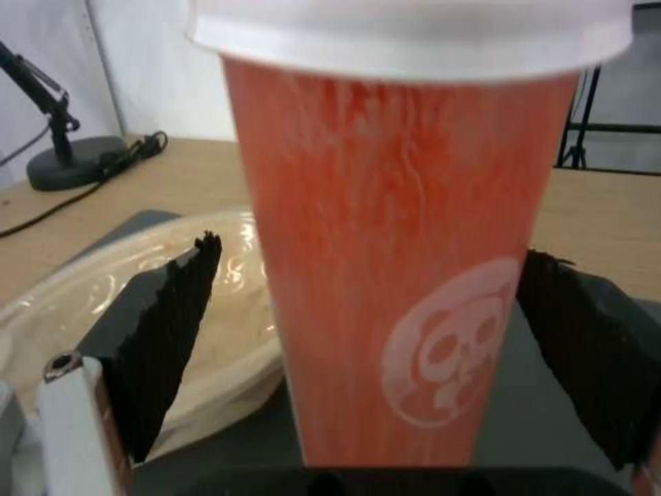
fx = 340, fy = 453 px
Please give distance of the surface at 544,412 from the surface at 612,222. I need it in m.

around 0.248 meters

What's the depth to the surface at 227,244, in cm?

around 26.2 centimeters

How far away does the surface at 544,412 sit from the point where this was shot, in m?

around 0.215 meters

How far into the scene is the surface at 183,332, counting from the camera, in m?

around 0.101 meters

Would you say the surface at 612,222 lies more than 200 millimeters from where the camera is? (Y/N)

Y

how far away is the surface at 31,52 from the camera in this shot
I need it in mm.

around 694 millimeters

